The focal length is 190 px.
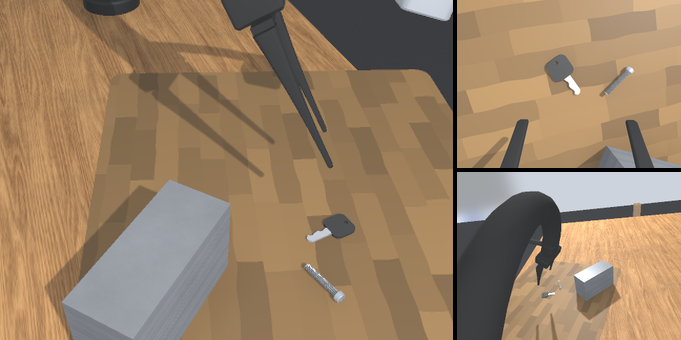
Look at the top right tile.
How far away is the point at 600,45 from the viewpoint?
21.8 centimetres

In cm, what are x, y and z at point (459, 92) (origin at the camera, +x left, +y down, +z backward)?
(11.3, 0.8, -19.7)

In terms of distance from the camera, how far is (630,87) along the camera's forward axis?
237 mm

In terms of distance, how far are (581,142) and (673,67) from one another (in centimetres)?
15.4

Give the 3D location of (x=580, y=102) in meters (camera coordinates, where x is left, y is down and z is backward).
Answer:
(-0.014, 0.022, -0.227)

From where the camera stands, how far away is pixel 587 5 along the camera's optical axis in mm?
207

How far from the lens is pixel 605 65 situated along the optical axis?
0.736 feet

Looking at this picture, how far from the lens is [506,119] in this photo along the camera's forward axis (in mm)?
212

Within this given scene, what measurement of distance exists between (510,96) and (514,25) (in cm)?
7.6

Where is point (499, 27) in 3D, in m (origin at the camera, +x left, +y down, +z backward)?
(0.070, -0.058, -0.193)

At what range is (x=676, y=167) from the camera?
26.5 centimetres

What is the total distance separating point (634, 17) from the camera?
221 mm

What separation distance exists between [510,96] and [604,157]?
14.0cm

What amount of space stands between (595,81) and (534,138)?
99 millimetres

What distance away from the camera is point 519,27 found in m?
0.20

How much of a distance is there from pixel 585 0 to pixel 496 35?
0.10 meters

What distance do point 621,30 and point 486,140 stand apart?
0.650 feet

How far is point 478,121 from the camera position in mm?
206
